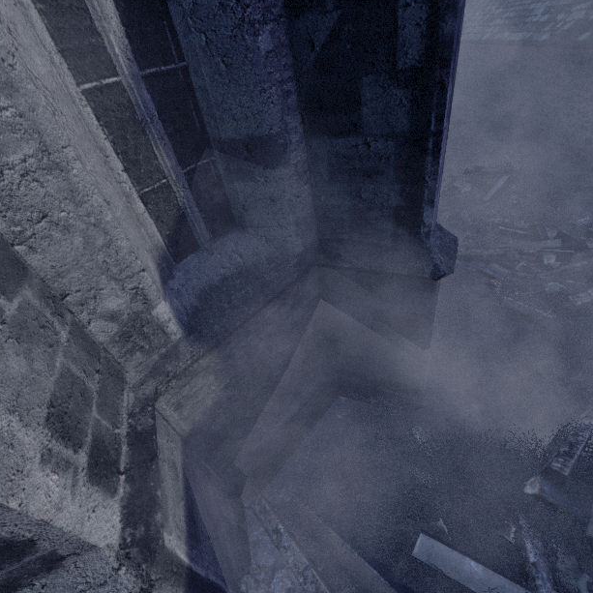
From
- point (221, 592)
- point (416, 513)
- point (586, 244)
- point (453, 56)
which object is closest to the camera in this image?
point (453, 56)

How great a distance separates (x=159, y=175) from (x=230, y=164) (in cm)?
60

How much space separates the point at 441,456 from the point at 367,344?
1500mm

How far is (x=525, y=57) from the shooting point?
38.5ft

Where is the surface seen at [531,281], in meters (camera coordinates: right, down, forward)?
(4.10, -0.25, 5.35)

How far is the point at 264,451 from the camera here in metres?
3.87

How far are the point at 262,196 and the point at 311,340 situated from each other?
190 centimetres

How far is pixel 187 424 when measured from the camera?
2771 millimetres

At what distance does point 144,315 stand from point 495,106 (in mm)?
17889

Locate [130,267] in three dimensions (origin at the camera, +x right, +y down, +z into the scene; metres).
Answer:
(-1.09, -0.19, 2.04)

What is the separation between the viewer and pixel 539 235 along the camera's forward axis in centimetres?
615

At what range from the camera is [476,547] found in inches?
108

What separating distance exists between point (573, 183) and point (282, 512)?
35.8 feet

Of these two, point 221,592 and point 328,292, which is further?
point 328,292

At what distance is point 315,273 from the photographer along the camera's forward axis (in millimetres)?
3439

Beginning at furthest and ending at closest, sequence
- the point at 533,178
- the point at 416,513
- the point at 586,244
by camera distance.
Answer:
the point at 533,178 > the point at 586,244 > the point at 416,513

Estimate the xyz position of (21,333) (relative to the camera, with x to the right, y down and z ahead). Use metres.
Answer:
(-1.26, 0.17, 1.43)

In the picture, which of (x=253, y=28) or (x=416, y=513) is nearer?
(x=253, y=28)

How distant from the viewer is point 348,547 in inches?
114

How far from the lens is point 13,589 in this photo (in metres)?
1.31

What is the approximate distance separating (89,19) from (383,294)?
302cm

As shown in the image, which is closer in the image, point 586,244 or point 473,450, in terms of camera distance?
point 473,450

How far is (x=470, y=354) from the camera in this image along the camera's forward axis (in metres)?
4.62
